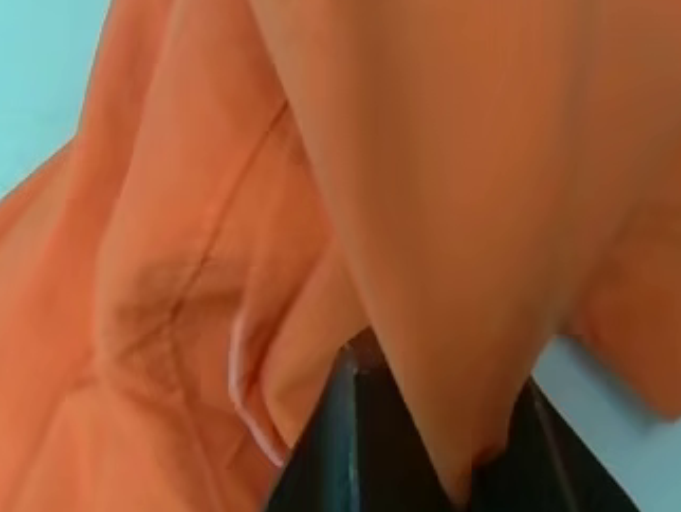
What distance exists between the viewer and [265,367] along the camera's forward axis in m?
0.105

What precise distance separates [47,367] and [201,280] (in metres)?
0.082

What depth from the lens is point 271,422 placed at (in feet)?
0.354

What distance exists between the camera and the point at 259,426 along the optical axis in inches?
4.36

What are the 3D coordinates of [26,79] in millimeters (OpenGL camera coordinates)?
(-93, 52, -248)

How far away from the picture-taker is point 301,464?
6.7cm

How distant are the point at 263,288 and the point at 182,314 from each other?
0.011 metres

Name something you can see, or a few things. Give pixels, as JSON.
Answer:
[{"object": "gathered waistband", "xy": [464, 214]}]

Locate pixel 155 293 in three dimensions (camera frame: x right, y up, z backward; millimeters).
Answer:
(-24, -5, -105)

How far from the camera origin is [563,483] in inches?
2.62

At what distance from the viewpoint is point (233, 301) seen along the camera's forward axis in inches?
4.15

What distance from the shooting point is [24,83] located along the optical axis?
0.247 meters

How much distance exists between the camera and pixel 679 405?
0.171 m
